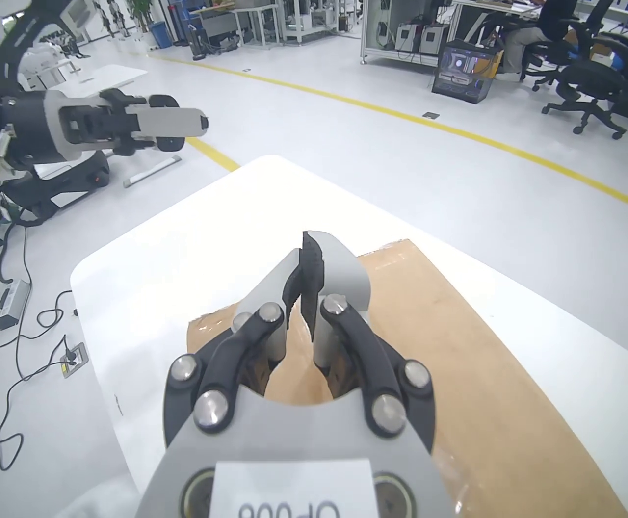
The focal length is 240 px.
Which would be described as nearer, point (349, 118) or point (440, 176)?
point (440, 176)

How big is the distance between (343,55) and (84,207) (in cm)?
371.3

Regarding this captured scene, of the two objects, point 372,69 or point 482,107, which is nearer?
point 482,107

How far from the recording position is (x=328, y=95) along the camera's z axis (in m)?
2.446

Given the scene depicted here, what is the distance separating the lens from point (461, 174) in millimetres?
1499

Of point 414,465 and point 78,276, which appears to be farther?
point 78,276

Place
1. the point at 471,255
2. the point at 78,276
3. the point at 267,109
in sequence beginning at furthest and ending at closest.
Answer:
the point at 267,109 > the point at 471,255 > the point at 78,276

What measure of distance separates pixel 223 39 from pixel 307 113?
332.9 cm

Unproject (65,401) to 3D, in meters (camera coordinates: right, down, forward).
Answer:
(-0.931, 0.596, 0.862)

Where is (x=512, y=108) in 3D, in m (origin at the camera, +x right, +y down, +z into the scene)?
(1.979, -1.337, 1.991)

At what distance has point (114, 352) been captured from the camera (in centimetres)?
37.6

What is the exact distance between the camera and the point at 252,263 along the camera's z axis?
45.9cm

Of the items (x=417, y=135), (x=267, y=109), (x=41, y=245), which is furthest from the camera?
(x=267, y=109)

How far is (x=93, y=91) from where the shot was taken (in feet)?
4.499

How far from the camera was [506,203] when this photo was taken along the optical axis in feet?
4.298

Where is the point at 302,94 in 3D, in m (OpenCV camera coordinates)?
(0.003, -1.713, 2.514)

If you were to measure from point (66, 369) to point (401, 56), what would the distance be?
13.005ft

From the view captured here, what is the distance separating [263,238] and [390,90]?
2741 millimetres

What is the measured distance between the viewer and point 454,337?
0.183 meters

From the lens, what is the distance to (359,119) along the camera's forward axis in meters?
2.068

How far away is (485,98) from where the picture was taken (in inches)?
84.49

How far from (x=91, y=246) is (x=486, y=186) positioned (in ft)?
8.142

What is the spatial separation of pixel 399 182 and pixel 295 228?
1.254 metres
